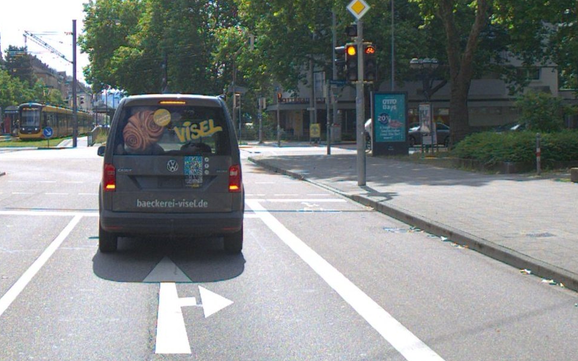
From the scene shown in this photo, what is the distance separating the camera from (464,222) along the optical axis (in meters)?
14.1

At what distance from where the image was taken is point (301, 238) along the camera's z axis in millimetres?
13194

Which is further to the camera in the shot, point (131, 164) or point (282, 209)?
point (282, 209)

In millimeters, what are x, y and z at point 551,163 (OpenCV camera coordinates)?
(6538, -435, 25209)

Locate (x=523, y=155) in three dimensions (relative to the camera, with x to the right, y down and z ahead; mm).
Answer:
(5861, -617, 25140)

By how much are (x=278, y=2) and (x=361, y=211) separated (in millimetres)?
26999

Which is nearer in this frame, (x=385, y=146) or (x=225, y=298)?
(x=225, y=298)

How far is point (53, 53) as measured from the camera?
62073 millimetres

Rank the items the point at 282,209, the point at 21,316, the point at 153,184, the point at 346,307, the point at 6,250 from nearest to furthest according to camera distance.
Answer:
1. the point at 21,316
2. the point at 346,307
3. the point at 153,184
4. the point at 6,250
5. the point at 282,209

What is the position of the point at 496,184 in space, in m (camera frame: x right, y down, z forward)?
(4.34, 0.06, 21.05)

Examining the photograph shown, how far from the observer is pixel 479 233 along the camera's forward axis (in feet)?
42.5

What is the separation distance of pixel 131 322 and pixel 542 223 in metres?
7.91

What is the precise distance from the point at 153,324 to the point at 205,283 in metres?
1.93

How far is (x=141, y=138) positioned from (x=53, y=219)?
182 inches

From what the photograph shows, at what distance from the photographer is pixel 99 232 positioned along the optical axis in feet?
44.2

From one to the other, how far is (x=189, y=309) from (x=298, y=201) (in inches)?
442

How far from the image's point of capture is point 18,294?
859 cm

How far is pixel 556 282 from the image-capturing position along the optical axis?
32.7ft

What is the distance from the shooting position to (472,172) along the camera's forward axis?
25.6 meters

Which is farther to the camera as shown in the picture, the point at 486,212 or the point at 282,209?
the point at 282,209

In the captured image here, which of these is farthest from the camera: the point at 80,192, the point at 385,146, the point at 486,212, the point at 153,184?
the point at 385,146

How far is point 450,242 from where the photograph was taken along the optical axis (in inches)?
516

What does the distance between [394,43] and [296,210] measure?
54.4m
